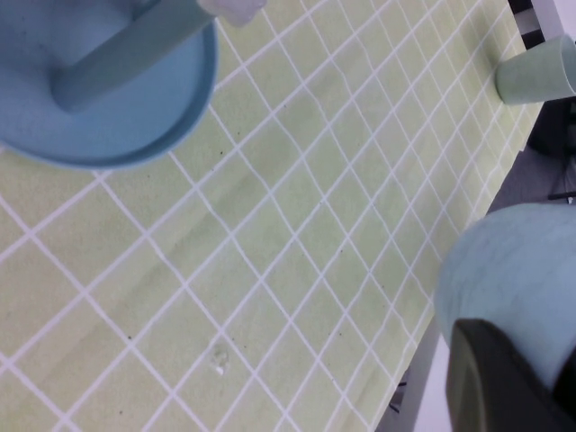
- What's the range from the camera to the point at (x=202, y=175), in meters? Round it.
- 0.36 meters.
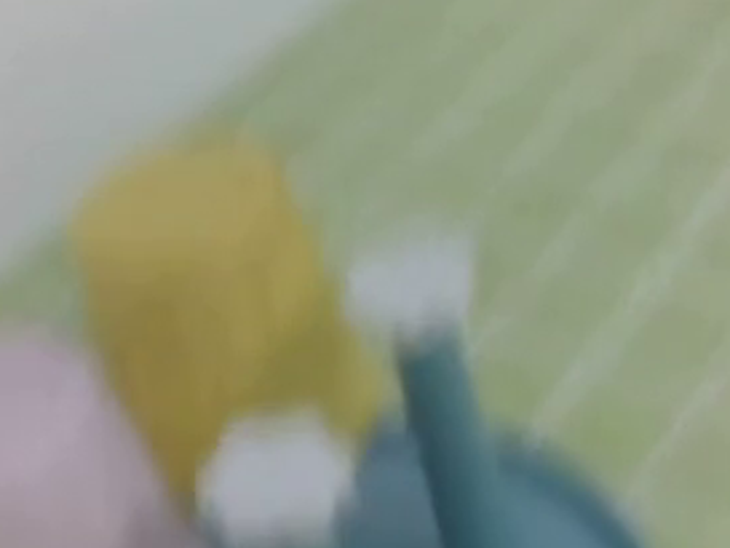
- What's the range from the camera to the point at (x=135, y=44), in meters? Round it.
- 0.68 meters.
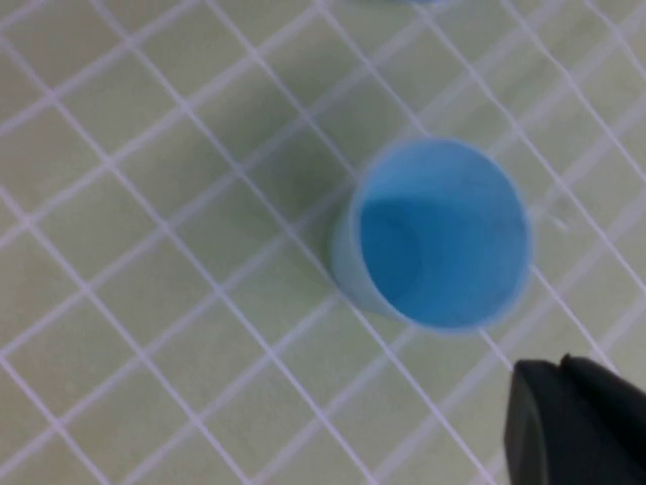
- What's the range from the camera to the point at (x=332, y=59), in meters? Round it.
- 0.35 meters.
